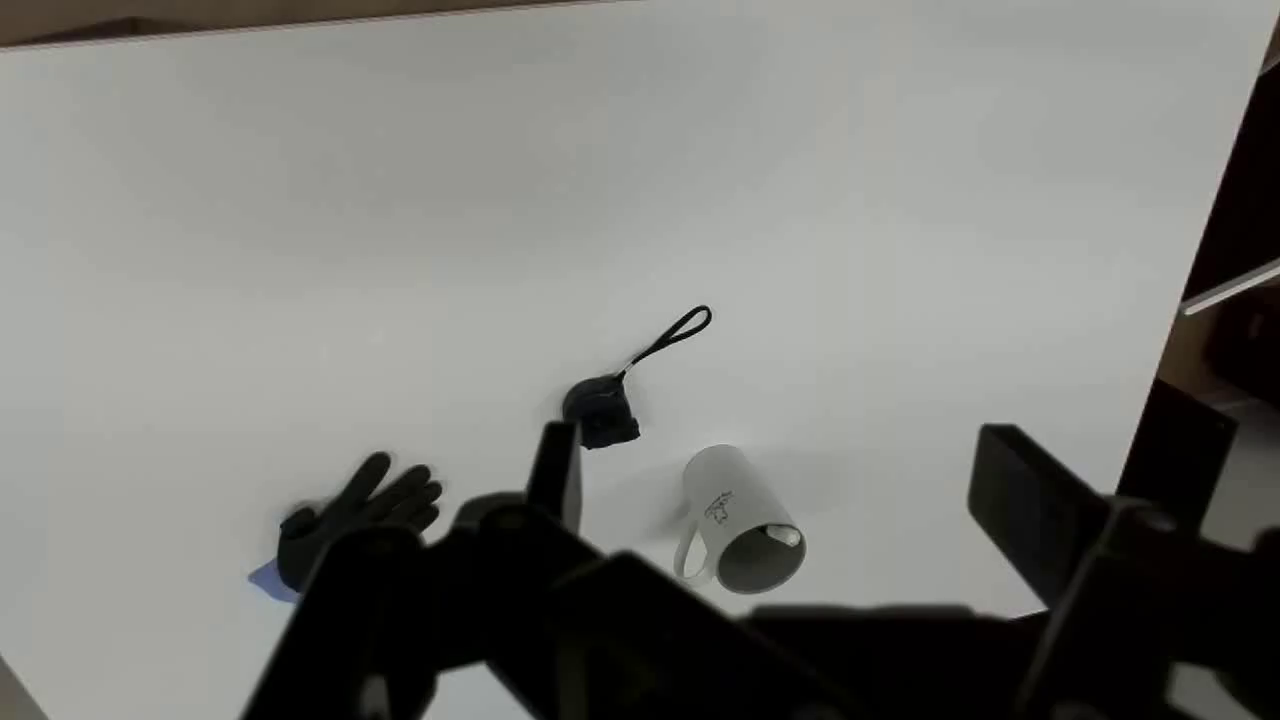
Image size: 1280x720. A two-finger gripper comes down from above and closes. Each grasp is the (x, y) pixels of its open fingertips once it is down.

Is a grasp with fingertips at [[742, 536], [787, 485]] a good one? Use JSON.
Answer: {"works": true}

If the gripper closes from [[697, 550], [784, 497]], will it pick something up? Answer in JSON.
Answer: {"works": true}

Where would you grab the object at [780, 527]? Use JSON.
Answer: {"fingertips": [[700, 554], [791, 509]]}

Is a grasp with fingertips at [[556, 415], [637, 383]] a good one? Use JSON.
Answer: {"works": true}

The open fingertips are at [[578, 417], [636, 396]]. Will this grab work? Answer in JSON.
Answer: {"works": true}

